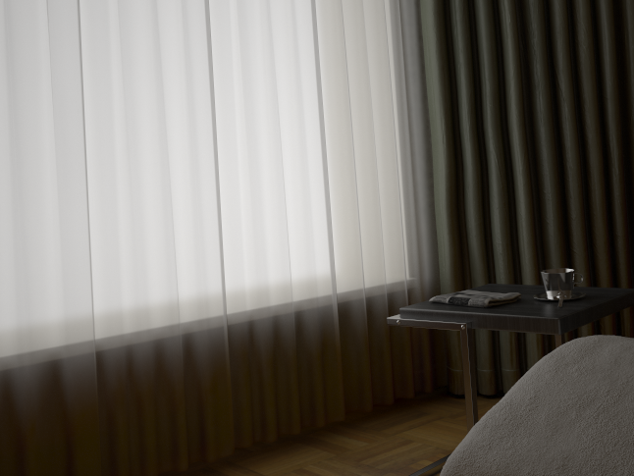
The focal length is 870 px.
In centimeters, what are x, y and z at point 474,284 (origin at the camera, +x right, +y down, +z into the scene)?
(63, 18, 345)

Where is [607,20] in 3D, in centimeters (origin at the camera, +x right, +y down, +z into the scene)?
(114, -85, 328)

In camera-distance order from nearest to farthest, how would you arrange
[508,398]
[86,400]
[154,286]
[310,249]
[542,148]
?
[508,398] → [86,400] → [154,286] → [310,249] → [542,148]

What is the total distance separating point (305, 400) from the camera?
3.14 m

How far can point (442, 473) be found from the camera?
1738 mm

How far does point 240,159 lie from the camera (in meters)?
2.96

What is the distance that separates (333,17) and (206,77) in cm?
62

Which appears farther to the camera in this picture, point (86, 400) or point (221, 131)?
point (221, 131)

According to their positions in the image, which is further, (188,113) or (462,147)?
(462,147)

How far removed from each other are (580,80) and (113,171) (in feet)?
6.00

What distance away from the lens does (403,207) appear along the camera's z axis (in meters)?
3.44

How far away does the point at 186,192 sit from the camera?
2.82 metres

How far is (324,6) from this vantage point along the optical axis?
10.3ft

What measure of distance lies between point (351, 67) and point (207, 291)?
103 centimetres

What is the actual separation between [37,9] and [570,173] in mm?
2020

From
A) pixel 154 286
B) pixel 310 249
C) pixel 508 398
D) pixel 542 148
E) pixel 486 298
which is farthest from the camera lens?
pixel 542 148

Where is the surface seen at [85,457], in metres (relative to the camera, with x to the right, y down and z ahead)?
(-0.66, 0.62, 2.59)

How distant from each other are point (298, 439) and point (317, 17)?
59.7 inches

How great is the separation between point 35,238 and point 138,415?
24.8 inches

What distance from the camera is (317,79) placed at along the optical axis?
3.10m

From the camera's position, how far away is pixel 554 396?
177 centimetres

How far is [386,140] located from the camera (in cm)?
334
